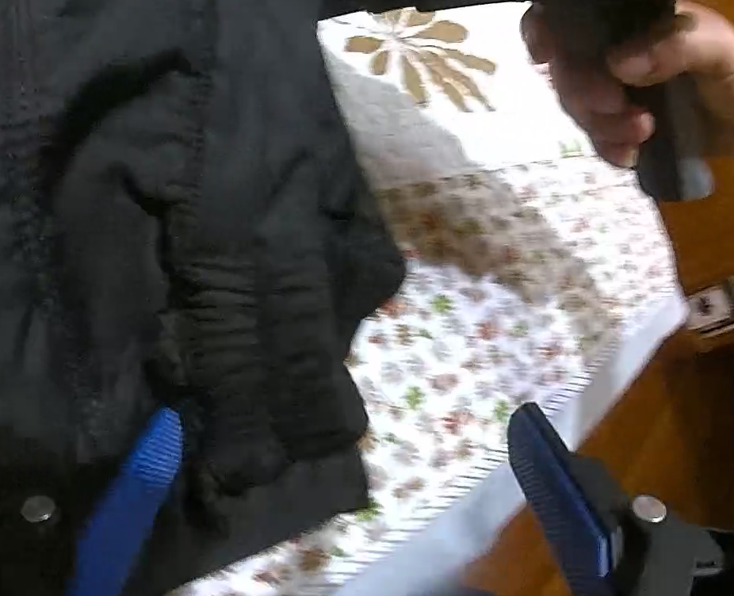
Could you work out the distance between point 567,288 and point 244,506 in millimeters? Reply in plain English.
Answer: The distance of point 567,288 from point 244,506 is about 259 mm.
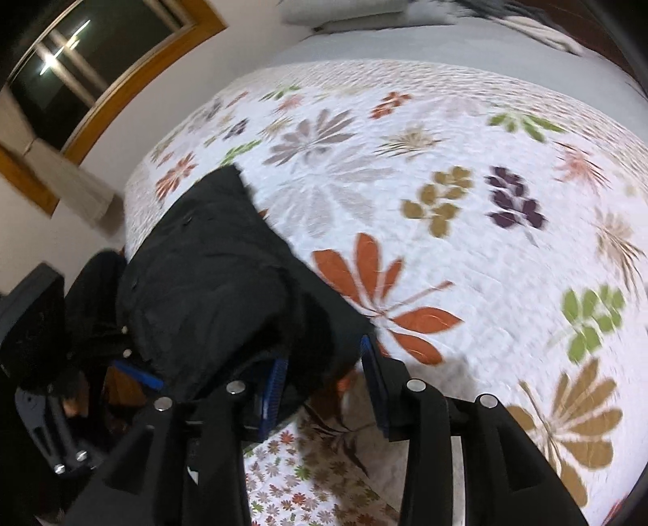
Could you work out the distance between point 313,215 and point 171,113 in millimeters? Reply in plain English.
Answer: The distance of point 313,215 from point 171,113 is about 1556 mm.
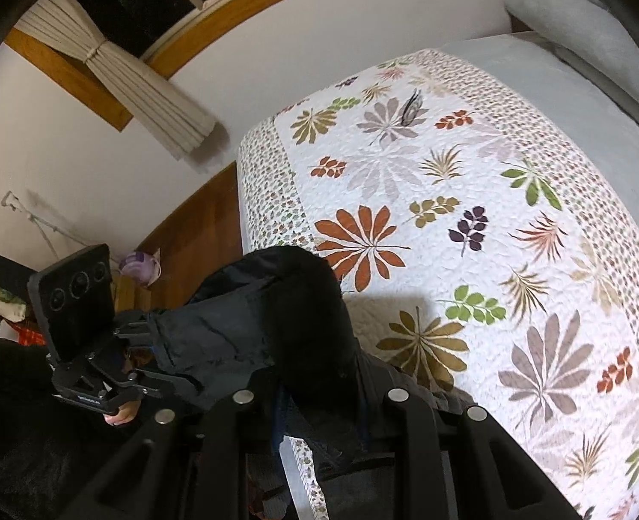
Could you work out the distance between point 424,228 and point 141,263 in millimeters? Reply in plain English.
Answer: The distance of point 424,228 from point 141,263 is about 1890 mm.
